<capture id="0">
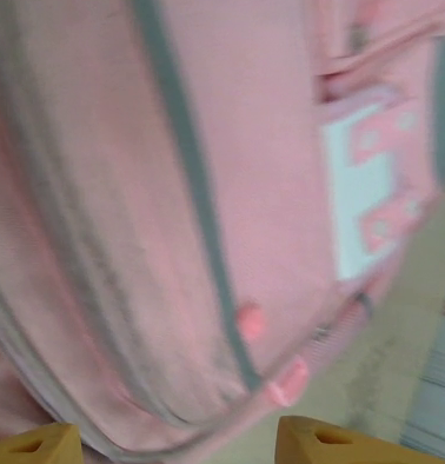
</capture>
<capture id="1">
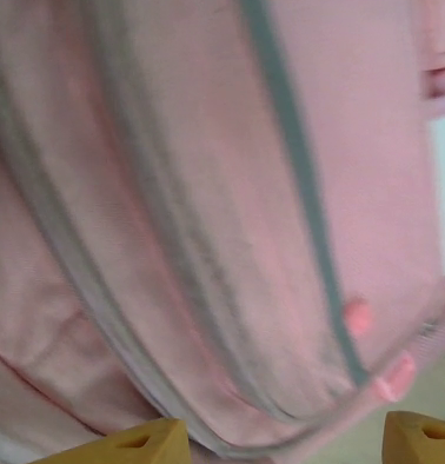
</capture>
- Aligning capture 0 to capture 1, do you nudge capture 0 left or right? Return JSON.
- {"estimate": "right"}
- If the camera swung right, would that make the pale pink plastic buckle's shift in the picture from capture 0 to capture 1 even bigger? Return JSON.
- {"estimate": "no"}
